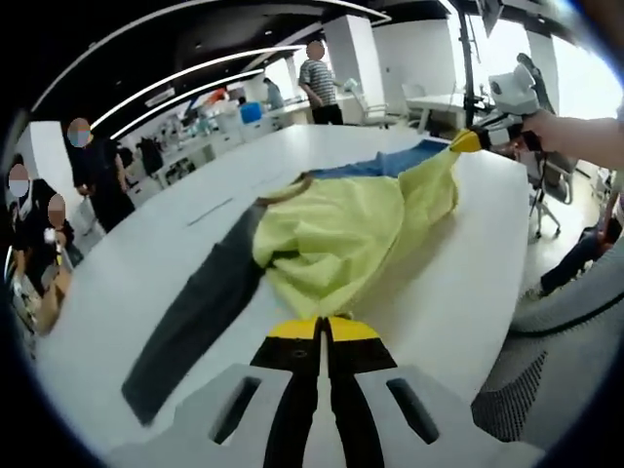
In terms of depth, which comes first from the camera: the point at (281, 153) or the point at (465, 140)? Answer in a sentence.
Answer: Of the point at (281, 153) and the point at (465, 140), the one in front from the camera's view is the point at (465, 140).
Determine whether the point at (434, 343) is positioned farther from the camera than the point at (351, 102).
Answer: No
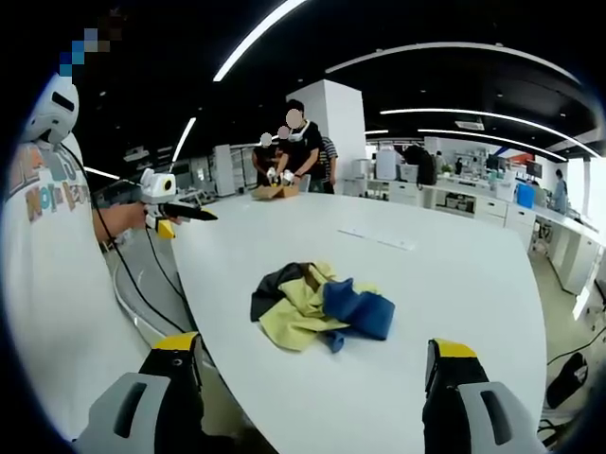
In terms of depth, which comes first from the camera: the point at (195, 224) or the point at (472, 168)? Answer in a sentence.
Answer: Of the point at (195, 224) and the point at (472, 168), the one in front from the camera's view is the point at (195, 224).
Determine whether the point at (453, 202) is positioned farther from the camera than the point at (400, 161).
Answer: Yes
